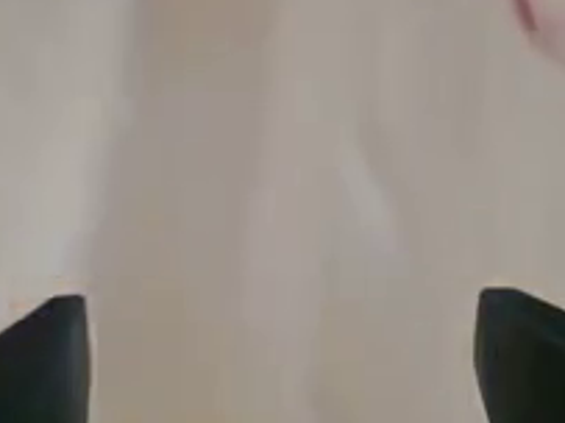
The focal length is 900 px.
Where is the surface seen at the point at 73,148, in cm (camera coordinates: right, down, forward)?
(-6.2, -1.8, 26.0)

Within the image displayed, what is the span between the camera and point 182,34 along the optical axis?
26.9 cm

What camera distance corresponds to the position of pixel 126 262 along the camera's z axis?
0.853 feet

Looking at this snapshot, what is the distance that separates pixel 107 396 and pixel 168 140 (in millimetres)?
76

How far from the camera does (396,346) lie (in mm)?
273

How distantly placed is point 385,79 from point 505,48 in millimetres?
41

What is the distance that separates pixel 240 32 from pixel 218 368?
10.1cm

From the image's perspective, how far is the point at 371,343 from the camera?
0.272m

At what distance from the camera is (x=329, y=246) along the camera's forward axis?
0.893ft

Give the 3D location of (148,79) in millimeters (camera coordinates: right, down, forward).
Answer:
(-40, -40, 266)

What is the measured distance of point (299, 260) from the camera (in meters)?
0.270

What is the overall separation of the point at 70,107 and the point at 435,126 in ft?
0.365

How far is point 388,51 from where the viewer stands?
0.281 m

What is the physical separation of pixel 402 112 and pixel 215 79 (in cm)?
5.8

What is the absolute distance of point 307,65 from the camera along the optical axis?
0.906ft

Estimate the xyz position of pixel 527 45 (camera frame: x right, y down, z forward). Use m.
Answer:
(0.076, -0.053, 0.291)

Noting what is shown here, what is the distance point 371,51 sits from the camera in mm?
280
